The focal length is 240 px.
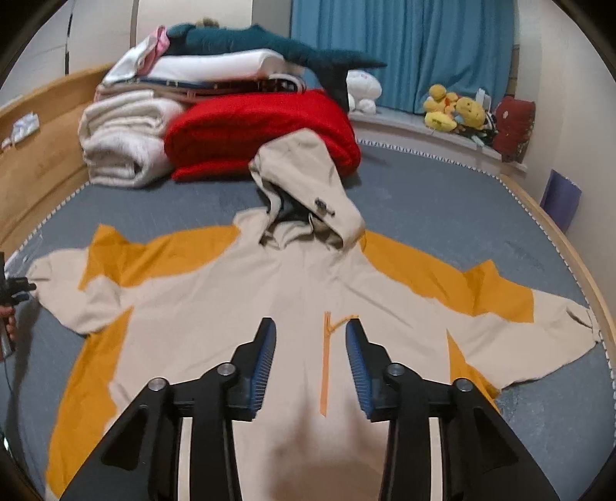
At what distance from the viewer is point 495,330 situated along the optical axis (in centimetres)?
26.3

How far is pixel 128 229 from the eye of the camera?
0.47m

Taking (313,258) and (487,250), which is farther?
(487,250)

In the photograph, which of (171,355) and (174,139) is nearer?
(171,355)

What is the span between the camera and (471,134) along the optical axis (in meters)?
0.87

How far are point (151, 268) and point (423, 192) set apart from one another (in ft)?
2.35

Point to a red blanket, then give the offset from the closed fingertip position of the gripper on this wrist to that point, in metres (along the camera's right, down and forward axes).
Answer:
(265, 127), offset (-0.103, -0.350, 0.364)

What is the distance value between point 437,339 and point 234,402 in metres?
0.29

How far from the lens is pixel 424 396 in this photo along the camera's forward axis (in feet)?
0.20

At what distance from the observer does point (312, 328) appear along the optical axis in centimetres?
28.8

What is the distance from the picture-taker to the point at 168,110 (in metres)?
0.53

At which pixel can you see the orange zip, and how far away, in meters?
[325, 366], 0.252 meters

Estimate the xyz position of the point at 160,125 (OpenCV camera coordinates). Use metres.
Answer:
(-0.470, -0.427, 0.551)

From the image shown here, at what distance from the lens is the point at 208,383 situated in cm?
6.7

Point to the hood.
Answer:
(304, 181)

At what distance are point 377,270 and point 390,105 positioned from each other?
4.933 ft

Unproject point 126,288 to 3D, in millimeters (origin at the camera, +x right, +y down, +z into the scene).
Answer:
(-300, 47, 301)

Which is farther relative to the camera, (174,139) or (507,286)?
(174,139)

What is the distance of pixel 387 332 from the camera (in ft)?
0.94

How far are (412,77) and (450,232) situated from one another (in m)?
1.37
